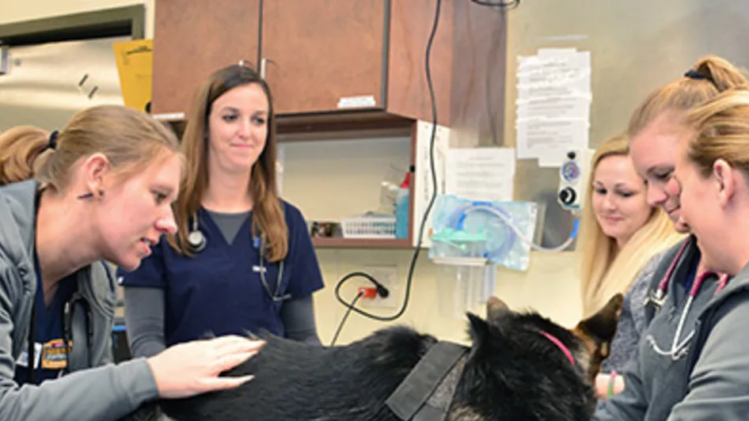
Input: does the spot at column 705, row 179 sit closer to the lens than the smiling woman standing @ column 620, row 241 does
Write 1 for yes and 0 for no.
Output: 1
Input: how far away is the spot at column 323, row 20 from the camera in this shot
In m, please. Digits only.
Output: 3.77
Input: What's the depth to the spot at column 382, row 278, in m? Digits only.
Output: 4.18
Input: Is the spot at column 237, row 41 nearer than 5 m to the camera or not? Write 1 for yes and 0 for no.
Output: 1
Input: How far does the smiling woman standing @ column 620, row 241 sit from the spot at column 705, row 179, in m? Digits only.
Output: 0.96
Input: Q: distance between the spot at column 237, row 41 and the spot at column 382, row 278, in m? Digits only.
Output: 0.80
